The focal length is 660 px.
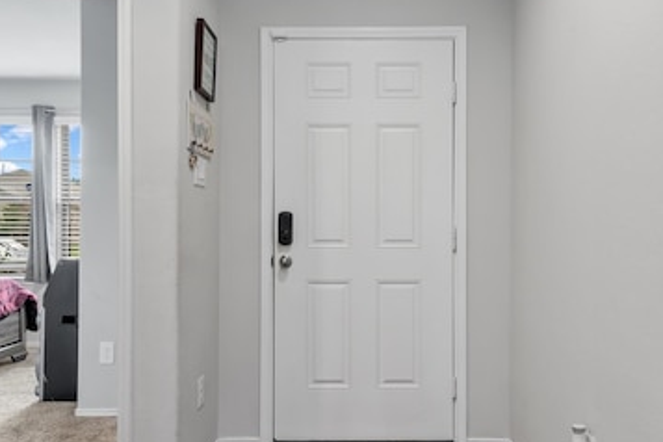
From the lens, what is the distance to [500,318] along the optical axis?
3.12 m

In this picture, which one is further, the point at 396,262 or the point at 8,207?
the point at 8,207

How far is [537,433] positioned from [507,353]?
0.58 metres

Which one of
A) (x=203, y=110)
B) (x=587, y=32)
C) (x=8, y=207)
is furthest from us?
(x=8, y=207)

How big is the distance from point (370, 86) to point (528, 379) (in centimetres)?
154

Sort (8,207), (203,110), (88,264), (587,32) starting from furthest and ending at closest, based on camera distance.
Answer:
(8,207) → (88,264) → (203,110) → (587,32)

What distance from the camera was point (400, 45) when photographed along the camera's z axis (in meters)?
3.16

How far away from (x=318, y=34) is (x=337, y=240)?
3.27 feet

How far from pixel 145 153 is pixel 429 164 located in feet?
4.39

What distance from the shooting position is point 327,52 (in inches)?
125

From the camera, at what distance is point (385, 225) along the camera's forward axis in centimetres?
317

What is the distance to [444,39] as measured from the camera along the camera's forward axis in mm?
3150

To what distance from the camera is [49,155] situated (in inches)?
264

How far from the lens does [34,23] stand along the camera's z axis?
5033 mm

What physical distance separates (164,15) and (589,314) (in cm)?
185

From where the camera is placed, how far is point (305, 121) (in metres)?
3.19

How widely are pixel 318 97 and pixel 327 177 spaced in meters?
0.39

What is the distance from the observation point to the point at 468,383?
10.3 ft

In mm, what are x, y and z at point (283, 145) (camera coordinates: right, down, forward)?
(-229, -364, 3185)

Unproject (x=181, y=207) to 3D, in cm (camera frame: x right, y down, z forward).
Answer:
(-57, -5, 253)

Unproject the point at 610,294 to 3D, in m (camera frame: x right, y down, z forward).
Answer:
(0.79, 0.21, 1.83)

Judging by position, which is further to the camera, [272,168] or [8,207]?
[8,207]
